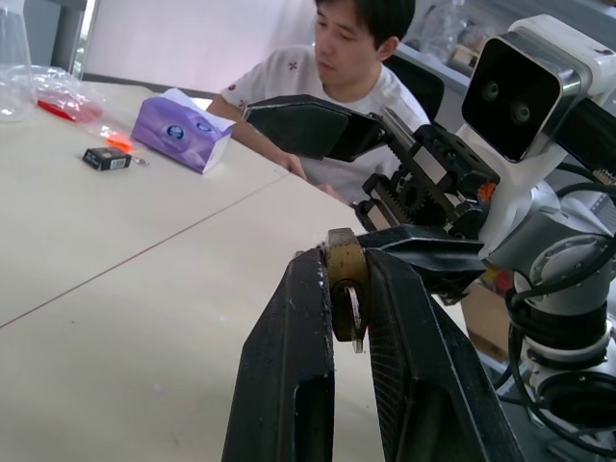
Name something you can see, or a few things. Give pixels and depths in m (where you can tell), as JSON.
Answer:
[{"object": "white shirt", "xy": [373, 102]}, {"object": "brass block", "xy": [346, 263], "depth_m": 0.094}]

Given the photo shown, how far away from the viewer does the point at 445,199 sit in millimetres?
158

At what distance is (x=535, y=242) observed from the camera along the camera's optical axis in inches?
8.79

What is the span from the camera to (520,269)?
0.238 m

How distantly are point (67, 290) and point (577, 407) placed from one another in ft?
1.225

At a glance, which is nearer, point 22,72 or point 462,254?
point 462,254

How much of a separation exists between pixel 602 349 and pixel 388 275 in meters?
0.268

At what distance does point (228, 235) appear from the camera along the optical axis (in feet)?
1.435

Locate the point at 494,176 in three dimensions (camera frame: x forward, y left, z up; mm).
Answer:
(165, -82, 25)

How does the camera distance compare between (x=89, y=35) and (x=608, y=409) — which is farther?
(x=89, y=35)

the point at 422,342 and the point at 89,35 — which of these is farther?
the point at 89,35

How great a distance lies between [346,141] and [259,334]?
0.412 ft

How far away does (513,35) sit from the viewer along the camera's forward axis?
0.473ft

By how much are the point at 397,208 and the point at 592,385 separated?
21.3cm

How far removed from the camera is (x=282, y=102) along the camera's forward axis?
0.152m

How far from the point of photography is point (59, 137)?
16.94 inches

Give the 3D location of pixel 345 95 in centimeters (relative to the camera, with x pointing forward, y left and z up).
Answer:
(90.8, -9.1, 33.2)

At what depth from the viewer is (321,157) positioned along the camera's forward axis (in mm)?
175
